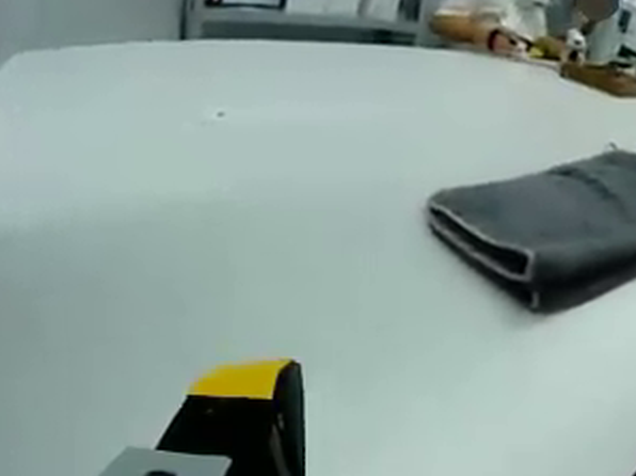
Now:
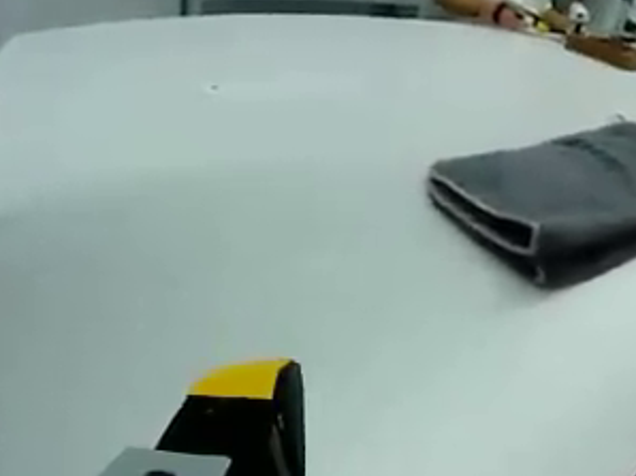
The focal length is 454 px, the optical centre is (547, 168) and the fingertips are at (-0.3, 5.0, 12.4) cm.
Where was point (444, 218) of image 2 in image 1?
[443, 247]
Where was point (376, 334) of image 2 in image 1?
[378, 354]
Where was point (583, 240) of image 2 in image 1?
[577, 266]
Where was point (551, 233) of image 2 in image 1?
[546, 260]
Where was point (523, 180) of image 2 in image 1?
[520, 209]
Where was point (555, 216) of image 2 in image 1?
[550, 244]
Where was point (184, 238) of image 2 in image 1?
[192, 259]
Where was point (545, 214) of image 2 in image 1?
[540, 242]
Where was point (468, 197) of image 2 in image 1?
[466, 226]
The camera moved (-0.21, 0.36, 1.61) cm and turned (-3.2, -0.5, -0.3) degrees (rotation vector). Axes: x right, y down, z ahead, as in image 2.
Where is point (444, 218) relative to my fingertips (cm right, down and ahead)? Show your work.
Same point in image 1: (443, 247)
Lens distortion: small
With the camera's turn undone = (443, 247) rotated by (3.2, 0.5, 0.3) degrees = (448, 220)
Parallax in x = 448 - 444 = 4 px, too small to triangulate
Estimated depth ≈ 35.4 cm
Right of the camera ≈ -8.2 cm
Down from the camera ≈ 4.0 cm
Offset = (right, down, depth) - fingertips = (-8.2, 4.0, 35.4) - (-0.3, 5.0, 12.4) = (-7.9, -1.0, 23.0) cm
Between the fingers? no
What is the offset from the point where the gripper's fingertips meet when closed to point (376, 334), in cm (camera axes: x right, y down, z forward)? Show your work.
Same point in image 1: (378, 354)
Lens distortion: too large to triangulate
Estimated depth ≈ 22.4 cm
Right of the camera ≈ -9.4 cm
Down from the camera ≈ 9.1 cm
Offset = (right, down, depth) - fingertips = (-9.4, 9.1, 22.4) - (-0.3, 5.0, 12.4) = (-9.1, 4.1, 10.0) cm
Between the fingers? no
